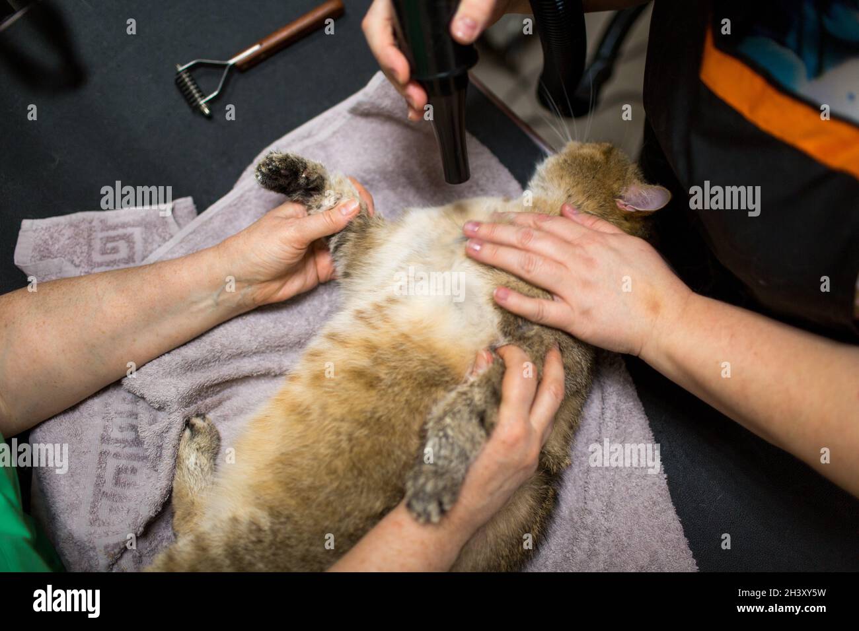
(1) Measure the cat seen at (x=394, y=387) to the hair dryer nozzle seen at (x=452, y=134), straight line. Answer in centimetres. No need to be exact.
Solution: 21 cm
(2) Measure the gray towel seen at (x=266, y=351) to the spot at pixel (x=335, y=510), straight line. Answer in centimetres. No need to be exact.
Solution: 20 cm
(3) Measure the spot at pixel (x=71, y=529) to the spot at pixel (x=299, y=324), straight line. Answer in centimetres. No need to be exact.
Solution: 27 cm
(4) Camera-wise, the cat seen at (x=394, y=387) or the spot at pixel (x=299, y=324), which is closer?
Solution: the cat seen at (x=394, y=387)
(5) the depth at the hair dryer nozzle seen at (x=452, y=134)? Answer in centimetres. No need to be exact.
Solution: 54 cm
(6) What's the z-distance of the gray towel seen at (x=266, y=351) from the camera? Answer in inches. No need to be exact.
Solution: 26 in
